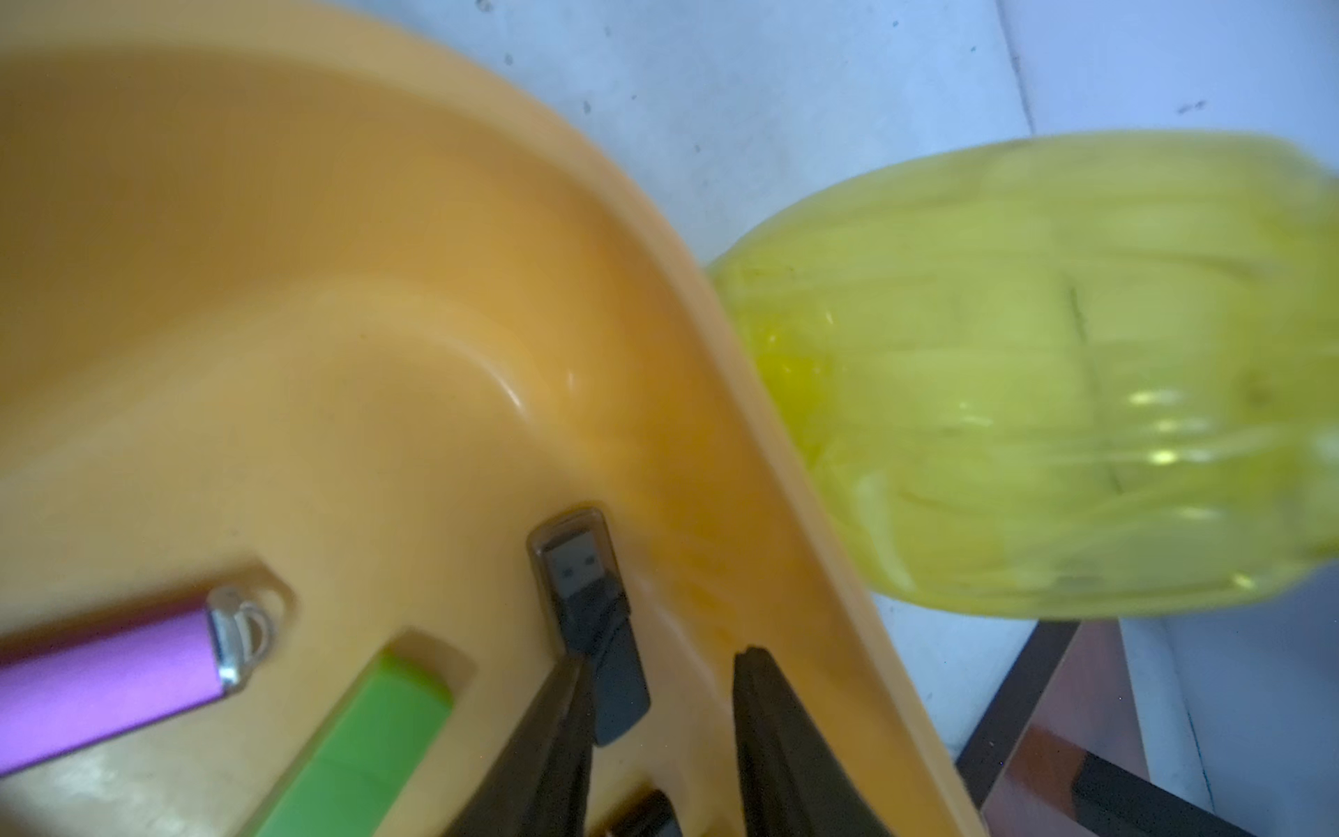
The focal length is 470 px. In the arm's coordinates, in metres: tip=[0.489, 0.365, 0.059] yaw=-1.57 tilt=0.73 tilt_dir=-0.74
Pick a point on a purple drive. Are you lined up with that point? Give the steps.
Purple drive: pixel (150, 658)
Going straight down, the gripper lands at: (613, 634)
Offset right in the image ~ -0.082 m
Offset up in the image ~ 0.012 m (as if seen from straight overhead; perspective puts the point's pixel below the landing spot)
Image right, in the arm's axes = (cos(yaw), sin(yaw)) = (cos(-1.57), sin(-1.57)) = (0.001, -1.000)
Image up, in the arm's axes = (-sin(yaw), cos(yaw)) = (1.000, 0.001)
Move = offset right * image right + offset up * image up = -0.082 * (0.001, -1.000) + 0.012 * (1.000, 0.001) = (0.012, 0.082) m
Goal = tip + move = (0.489, 0.365) + (0.012, 0.082) = (0.501, 0.447) m
Distance to move = sqrt(0.012**2 + 0.082**2) = 0.083 m
Lined up (within 0.02 m)? 0.083 >= 0.02, so no
